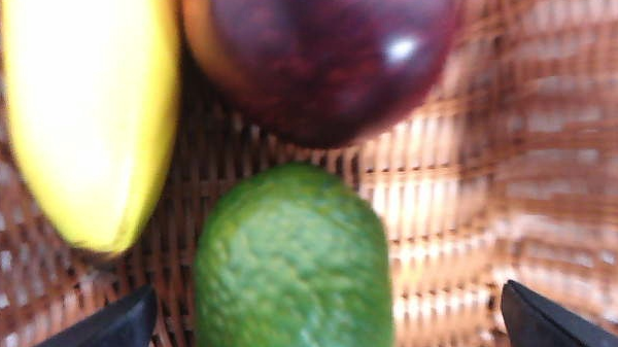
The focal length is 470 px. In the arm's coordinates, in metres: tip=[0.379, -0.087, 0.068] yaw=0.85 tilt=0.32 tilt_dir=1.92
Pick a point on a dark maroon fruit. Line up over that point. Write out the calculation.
Dark maroon fruit: at (323, 28)
Going straight down, the gripper lands at: (334, 296)
Error right in the picture ≈ -0.006 m
Error up in the picture ≈ 0.063 m
Picture right, in the arm's axes = (cos(yaw), sin(yaw)) = (cos(0.85), sin(0.85)) = (0.660, 0.751)
Picture up, in the arm's axes = (-sin(yaw), cos(yaw)) = (-0.751, 0.660)
Move = error right · picture right + error up · picture up = -0.006 · (0.660, 0.751) + 0.063 · (-0.751, 0.660) = (-0.051, 0.037) m
Goal = tip + move = (0.379, -0.087) + (-0.051, 0.037) = (0.328, -0.050) m
Length of the move = √((-0.051)² + 0.037²) = 0.063 m
Lined up to begin with (within 0.02 m)? 0.063 ≥ 0.02, so no
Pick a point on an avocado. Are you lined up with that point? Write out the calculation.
Avocado: at (292, 307)
Going straight down, the gripper lands at: (334, 296)
Error right in the picture ≈ -0.012 m
Error up in the picture ≈ 0.004 m
Picture right, in the arm's axes = (cos(yaw), sin(yaw)) = (cos(0.85), sin(0.85)) = (0.660, 0.751)
Picture up, in the arm's axes = (-sin(yaw), cos(yaw)) = (-0.751, 0.660)
Move = error right · picture right + error up · picture up = -0.012 · (0.660, 0.751) + 0.004 · (-0.751, 0.660) = (-0.011, -0.006) m
Goal = tip + move = (0.379, -0.087) + (-0.011, -0.006) = (0.368, -0.093) m
Length of the move = √((-0.011)² + (-0.006)²) = 0.013 m
Lined up (within 0.02 m)? 0.013 < 0.02, so yes
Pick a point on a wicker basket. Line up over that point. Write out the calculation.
Wicker basket: at (528, 142)
Going straight down, the gripper lands at: (334, 296)
Error right in the picture ≈ 0.067 m
Error up in the picture ≈ 0.040 m
Picture right, in the arm's axes = (cos(yaw), sin(yaw)) = (cos(0.85), sin(0.85)) = (0.660, 0.751)
Picture up, in the arm's axes = (-sin(yaw), cos(yaw)) = (-0.751, 0.660)
Move = error right · picture right + error up · picture up = 0.067 · (0.660, 0.751) + 0.040 · (-0.751, 0.660) = (0.014, 0.077) m
Goal = tip + move = (0.379, -0.087) + (0.014, 0.077) = (0.393, -0.010) m
Length of the move = √(0.014² + 0.077²) = 0.078 m
Lined up to begin with (within 0.02 m)? 0.078 ≥ 0.02, so no
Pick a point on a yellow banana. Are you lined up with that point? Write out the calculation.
Yellow banana: at (92, 91)
Going straight down, the gripper lands at: (334, 296)
Error right in the picture ≈ -0.055 m
Error up in the picture ≈ 0.052 m
Picture right, in the arm's axes = (cos(yaw), sin(yaw)) = (cos(0.85), sin(0.85)) = (0.660, 0.751)
Picture up, in the arm's axes = (-sin(yaw), cos(yaw)) = (-0.751, 0.660)
Move = error right · picture right + error up · picture up = -0.055 · (0.660, 0.751) + 0.052 · (-0.751, 0.660) = (-0.075, -0.007) m
Goal = tip + move = (0.379, -0.087) + (-0.075, -0.007) = (0.304, -0.094) m
Length of the move = √((-0.075)² + (-0.007)²) = 0.075 m
Lined up (within 0.02 m)? 0.075 ≥ 0.02, so no
